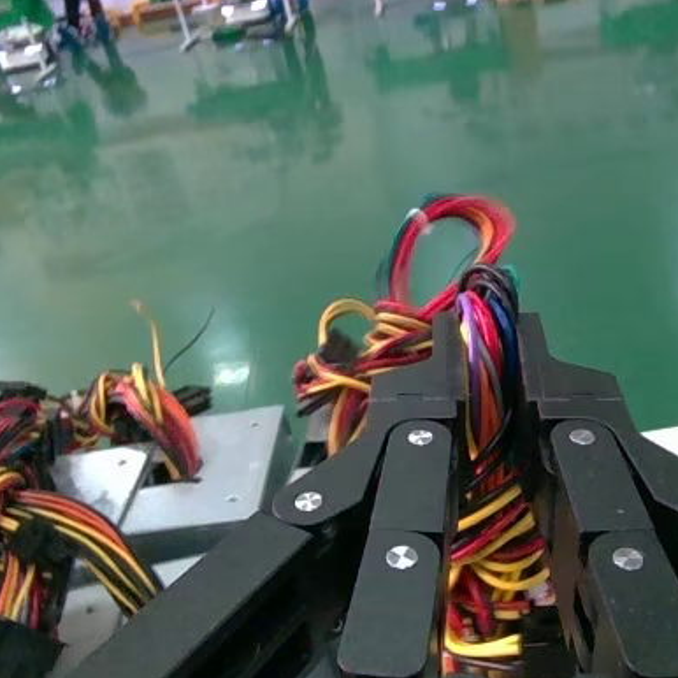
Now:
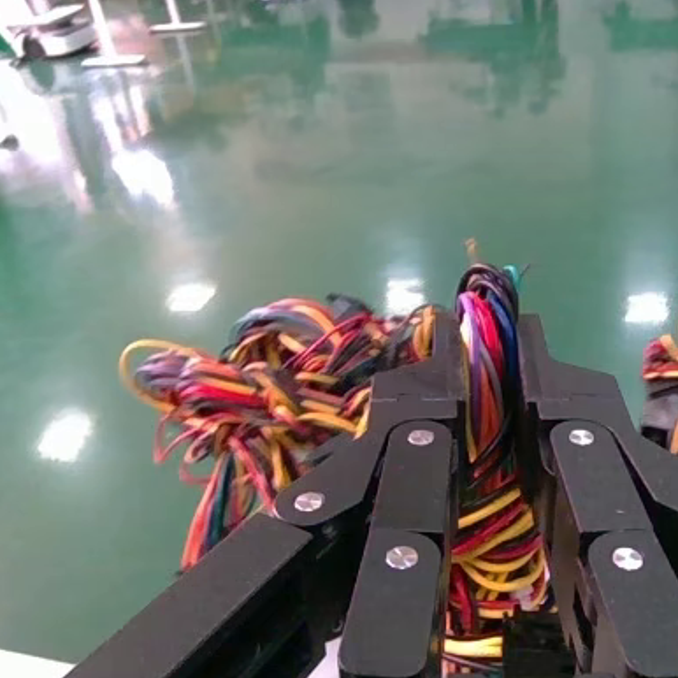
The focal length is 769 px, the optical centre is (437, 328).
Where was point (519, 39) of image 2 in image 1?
[290, 94]
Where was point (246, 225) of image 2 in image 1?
[33, 330]
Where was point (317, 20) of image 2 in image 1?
[77, 105]
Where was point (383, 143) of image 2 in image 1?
[169, 217]
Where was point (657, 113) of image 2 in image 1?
[432, 143]
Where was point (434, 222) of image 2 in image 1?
[235, 287]
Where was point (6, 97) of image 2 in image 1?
out of view
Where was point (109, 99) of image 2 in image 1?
out of view
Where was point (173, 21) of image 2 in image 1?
out of view
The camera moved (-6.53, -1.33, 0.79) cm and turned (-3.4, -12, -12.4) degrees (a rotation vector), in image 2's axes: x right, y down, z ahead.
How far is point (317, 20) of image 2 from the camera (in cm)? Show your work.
Match in image 1: (77, 105)
Lens distortion: small
Without the rotation = (77, 105) rotated by (3.4, 12, 12.4) degrees = (309, 18)
Disparity in x = 309 - 317 = -8 px, too small to triangulate
Estimated depth ≈ 493.6 cm
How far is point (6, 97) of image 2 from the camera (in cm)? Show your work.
Match in image 1: out of view, so can't triangulate
Estimated depth ≈ 426.2 cm
